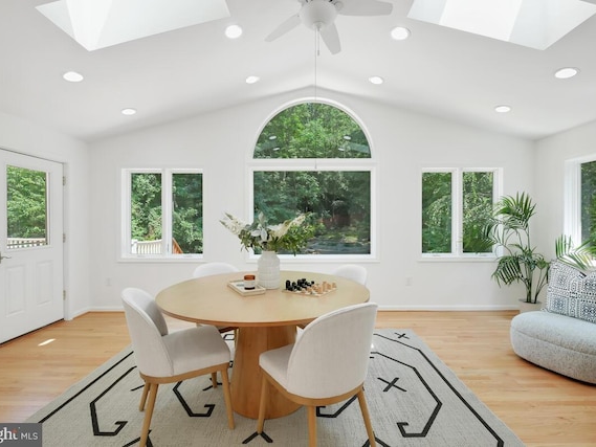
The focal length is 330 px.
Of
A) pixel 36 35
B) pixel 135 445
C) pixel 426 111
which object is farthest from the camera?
pixel 426 111

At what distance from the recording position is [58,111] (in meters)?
3.37

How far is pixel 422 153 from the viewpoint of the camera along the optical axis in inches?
170

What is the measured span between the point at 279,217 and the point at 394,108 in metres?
2.12

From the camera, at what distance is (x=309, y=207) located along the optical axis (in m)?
4.54

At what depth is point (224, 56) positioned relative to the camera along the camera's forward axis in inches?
121

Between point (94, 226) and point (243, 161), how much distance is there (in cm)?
214

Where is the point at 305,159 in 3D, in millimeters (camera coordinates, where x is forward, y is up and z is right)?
(4378, 857, 101)

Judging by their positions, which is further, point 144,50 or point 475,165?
point 475,165

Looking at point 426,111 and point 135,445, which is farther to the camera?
point 426,111

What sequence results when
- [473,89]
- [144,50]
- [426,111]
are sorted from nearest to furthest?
[144,50] → [473,89] → [426,111]

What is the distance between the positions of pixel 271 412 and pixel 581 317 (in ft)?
8.54

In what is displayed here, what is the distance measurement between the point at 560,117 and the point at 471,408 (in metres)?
3.19

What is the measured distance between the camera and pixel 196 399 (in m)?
2.22

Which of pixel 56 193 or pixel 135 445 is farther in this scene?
pixel 56 193

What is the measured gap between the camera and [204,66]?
125 inches

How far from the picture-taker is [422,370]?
2.62 meters

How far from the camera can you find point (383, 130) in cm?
432

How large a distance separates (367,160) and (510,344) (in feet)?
8.61

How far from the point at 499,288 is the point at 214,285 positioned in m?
3.81

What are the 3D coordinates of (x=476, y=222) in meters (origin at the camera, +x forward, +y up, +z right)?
(4.39, 0.02, 2.42)

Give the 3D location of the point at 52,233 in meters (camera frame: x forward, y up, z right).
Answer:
(3.82, -0.12, -2.82)

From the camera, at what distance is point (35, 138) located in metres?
3.52
